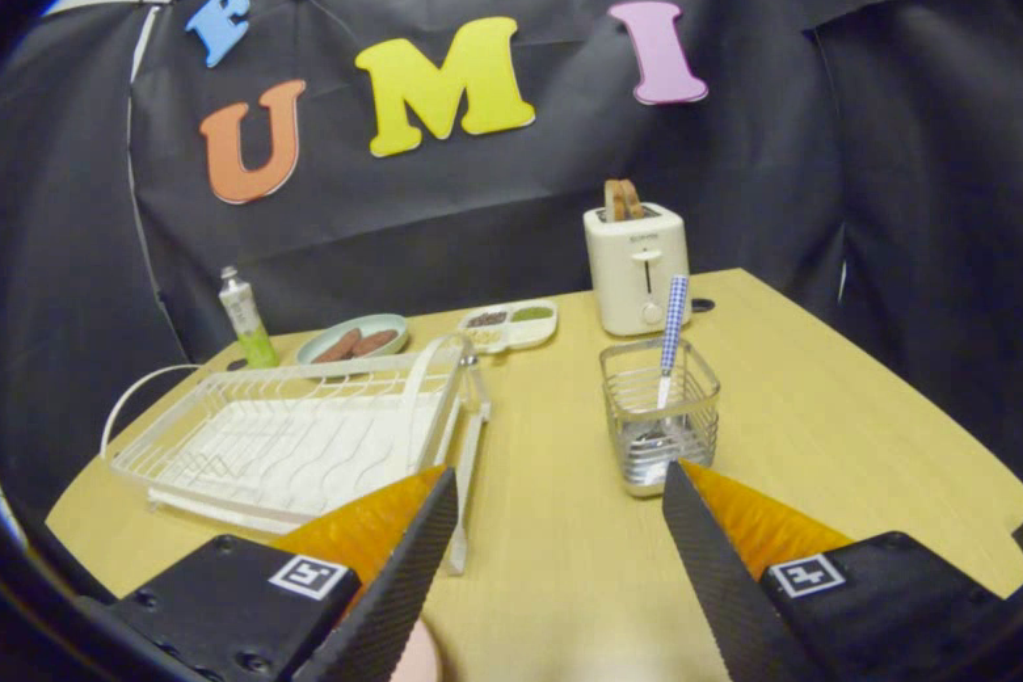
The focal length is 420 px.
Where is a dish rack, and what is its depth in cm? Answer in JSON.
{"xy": [286, 440], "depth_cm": 36.9}
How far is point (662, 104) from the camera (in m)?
0.746
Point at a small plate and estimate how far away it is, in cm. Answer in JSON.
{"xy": [379, 321], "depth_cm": 73.9}
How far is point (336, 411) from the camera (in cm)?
42.8
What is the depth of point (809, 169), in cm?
78.4
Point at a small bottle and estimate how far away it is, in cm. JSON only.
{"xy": [234, 295], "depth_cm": 53.0}
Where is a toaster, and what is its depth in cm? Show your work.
Position in the image: (636, 247)
Opposite edges: (592, 274), (687, 263)
Span in pixels = sqrt((687 - 592)^2 + (274 - 263)^2) = 96 px
Real span: about 12.5 cm
Distance from the camera = focal length * real span / span in pixels = 420 * 12.5 / 96 = 54.7 cm
